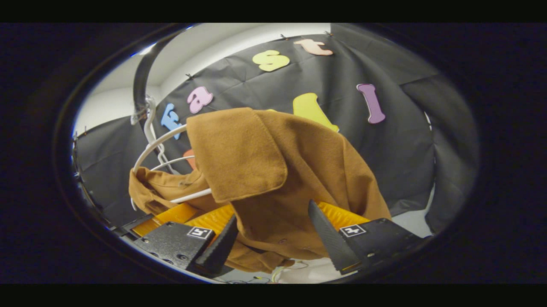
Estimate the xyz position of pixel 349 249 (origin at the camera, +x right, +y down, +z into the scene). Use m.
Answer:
(0.046, 0.054, 0.057)

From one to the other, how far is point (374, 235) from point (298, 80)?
848 mm

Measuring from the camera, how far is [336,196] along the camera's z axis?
0.508 ft

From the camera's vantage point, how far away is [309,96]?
674 millimetres

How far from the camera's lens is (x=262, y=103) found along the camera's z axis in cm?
77.2

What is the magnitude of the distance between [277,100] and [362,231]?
82.9 centimetres

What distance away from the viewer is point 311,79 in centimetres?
61.9

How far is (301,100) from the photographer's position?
699 mm

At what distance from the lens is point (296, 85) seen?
0.66 meters

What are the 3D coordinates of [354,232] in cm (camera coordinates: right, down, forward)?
(5.6, 5.0, 7.2)

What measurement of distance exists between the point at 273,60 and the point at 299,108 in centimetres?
40.2

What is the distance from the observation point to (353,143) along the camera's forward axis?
0.73 m

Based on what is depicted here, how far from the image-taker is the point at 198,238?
0.07 metres

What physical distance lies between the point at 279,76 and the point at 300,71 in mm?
129

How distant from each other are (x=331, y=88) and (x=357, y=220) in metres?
0.80

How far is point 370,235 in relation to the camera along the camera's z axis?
63 mm

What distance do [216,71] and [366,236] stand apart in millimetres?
1122

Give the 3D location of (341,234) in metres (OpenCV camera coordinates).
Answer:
(0.048, 0.052, 0.076)
